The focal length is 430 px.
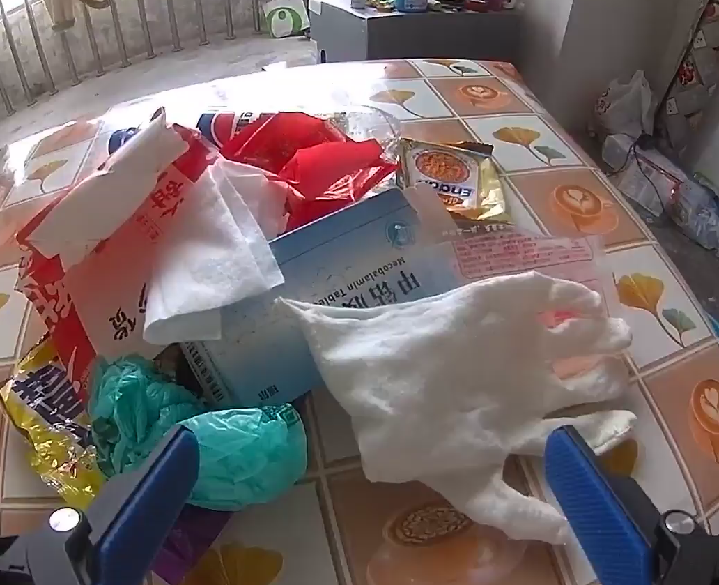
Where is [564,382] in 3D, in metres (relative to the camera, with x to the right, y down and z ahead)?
(0.108, 0.046, 0.204)

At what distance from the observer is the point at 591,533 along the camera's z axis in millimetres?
73

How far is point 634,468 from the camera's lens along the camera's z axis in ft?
0.60

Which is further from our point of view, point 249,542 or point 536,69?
point 536,69

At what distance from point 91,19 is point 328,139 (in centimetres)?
223.3

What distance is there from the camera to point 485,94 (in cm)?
44.2

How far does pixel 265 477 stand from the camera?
148 mm

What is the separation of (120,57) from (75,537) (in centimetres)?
246.0

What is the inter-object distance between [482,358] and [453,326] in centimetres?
2.2

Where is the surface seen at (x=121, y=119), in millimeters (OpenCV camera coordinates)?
(-283, -209, 425)

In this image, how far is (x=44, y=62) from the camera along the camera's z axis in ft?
5.06

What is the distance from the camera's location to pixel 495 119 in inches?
15.83

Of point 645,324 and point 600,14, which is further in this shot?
point 600,14

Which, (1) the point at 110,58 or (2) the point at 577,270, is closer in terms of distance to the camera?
(2) the point at 577,270

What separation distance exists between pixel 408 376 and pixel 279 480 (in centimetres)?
6.8

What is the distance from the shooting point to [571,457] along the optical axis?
0.09 meters

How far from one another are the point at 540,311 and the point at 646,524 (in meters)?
0.16

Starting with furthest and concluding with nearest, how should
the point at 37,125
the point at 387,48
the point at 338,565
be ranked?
the point at 37,125 → the point at 387,48 → the point at 338,565

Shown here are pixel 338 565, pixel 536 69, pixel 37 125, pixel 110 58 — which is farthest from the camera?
pixel 110 58

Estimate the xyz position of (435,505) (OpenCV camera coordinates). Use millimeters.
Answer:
(35, 98, 179)

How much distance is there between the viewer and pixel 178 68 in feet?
5.54

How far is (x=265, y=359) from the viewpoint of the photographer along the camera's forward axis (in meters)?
0.18
